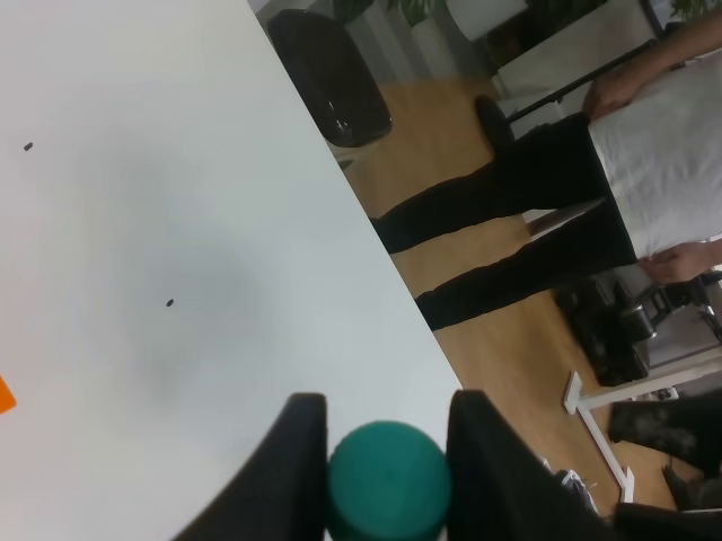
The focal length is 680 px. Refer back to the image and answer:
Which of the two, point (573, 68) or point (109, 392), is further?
point (573, 68)

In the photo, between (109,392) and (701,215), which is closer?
(109,392)

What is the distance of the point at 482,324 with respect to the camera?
199.2 centimetres

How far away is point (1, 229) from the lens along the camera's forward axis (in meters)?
0.354

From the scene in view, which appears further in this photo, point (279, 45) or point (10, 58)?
point (279, 45)

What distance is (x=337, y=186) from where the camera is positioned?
2.172 ft

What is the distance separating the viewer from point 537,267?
1.416 meters

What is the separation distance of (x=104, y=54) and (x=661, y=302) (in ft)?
7.937

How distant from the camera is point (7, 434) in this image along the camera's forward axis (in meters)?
0.313

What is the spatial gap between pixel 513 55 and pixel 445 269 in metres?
1.729

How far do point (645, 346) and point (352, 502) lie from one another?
8.588 ft

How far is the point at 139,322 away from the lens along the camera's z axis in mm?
399

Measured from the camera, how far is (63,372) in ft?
1.142

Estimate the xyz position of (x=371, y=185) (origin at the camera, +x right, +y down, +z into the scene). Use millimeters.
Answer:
(11, -244, 1858)

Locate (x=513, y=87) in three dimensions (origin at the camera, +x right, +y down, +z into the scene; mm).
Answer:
(689, -884, 3240)

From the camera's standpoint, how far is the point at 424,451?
111mm

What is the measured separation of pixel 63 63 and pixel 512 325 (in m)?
1.877

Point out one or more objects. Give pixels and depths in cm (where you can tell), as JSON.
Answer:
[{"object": "person", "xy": [588, 192], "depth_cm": 137.9}, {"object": "black chair", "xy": [332, 74], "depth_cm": 127.3}, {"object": "teal cap", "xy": [389, 479]}]
